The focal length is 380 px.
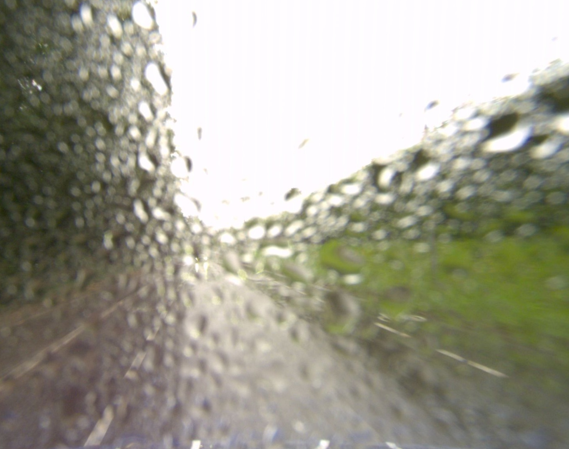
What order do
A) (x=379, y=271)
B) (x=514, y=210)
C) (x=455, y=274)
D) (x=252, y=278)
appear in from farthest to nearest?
(x=252, y=278) > (x=379, y=271) > (x=514, y=210) > (x=455, y=274)

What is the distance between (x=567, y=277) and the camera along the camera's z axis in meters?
7.89

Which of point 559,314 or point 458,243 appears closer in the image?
point 559,314

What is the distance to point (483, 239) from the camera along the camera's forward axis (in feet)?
41.6

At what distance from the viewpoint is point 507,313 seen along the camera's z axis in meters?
7.46

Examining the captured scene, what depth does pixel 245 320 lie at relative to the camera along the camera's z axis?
28.1ft

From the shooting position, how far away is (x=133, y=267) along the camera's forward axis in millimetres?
24994

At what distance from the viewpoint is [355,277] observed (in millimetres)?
14521

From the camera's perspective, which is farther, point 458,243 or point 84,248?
point 84,248

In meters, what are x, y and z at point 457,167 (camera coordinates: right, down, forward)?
(5.18, -1.73, 13.86)

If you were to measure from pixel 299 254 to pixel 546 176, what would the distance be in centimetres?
1634

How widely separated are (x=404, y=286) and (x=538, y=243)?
2.98m

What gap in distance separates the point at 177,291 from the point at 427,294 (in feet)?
29.6

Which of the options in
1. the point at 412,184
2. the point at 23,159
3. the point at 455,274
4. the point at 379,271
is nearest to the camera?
the point at 23,159

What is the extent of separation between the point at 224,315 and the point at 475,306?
5.11 metres

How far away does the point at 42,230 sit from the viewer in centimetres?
869

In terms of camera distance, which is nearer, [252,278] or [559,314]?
[559,314]

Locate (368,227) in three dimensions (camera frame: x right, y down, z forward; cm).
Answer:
(363, 23, 1948)

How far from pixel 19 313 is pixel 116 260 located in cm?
1263

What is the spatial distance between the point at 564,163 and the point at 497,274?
2.73 metres

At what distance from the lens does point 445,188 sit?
13.9 meters

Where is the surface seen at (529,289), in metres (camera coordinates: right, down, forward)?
(4.36, 1.26, 8.29)

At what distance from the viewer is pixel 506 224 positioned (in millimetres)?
11715
